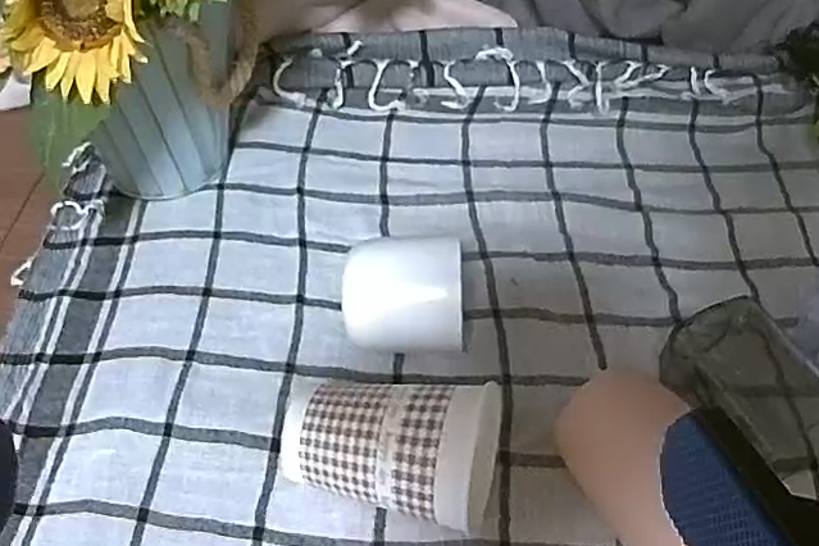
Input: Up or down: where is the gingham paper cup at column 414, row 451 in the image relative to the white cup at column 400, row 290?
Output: down
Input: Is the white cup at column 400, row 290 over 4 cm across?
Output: yes
